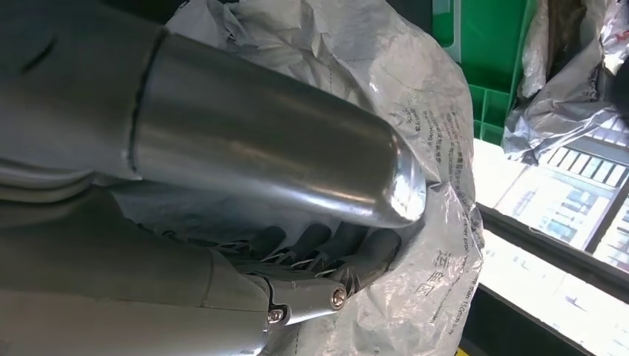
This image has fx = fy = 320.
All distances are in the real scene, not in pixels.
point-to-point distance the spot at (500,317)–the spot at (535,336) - 1.9 centimetres
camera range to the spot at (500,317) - 18.3 centimetres
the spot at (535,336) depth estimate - 17.6 centimetres
